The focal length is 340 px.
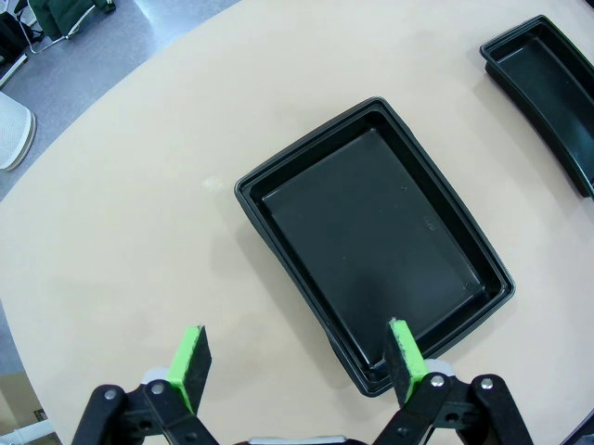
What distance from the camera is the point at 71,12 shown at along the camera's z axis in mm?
1370

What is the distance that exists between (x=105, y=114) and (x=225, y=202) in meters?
0.18

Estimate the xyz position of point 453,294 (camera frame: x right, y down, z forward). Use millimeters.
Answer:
(123, 53, 241)

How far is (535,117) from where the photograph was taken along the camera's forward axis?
0.25m

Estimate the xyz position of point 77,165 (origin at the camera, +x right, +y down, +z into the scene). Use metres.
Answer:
(-0.235, -0.066, 0.303)

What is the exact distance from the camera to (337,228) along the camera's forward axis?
0.26m

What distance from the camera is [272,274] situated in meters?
0.26

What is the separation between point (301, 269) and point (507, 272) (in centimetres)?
15.8

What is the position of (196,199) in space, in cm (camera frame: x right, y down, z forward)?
(-8.7, -2.4, 28.0)

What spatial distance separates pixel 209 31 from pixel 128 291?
27.8 centimetres

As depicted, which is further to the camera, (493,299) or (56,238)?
(56,238)

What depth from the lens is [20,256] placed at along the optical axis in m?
0.30

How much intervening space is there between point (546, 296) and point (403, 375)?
0.727 ft

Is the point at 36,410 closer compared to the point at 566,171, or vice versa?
the point at 566,171

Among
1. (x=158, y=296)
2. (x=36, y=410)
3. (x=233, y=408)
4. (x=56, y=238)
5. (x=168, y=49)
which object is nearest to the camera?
(x=233, y=408)

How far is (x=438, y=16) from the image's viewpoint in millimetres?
287

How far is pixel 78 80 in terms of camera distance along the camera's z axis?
1.45 meters

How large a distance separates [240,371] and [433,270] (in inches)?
6.82

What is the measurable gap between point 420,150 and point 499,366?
7.47 inches

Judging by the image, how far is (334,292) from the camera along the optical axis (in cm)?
25.3

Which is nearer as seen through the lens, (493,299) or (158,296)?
(493,299)

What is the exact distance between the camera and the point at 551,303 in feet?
0.75

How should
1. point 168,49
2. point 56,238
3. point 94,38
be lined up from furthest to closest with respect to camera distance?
point 94,38 > point 168,49 > point 56,238
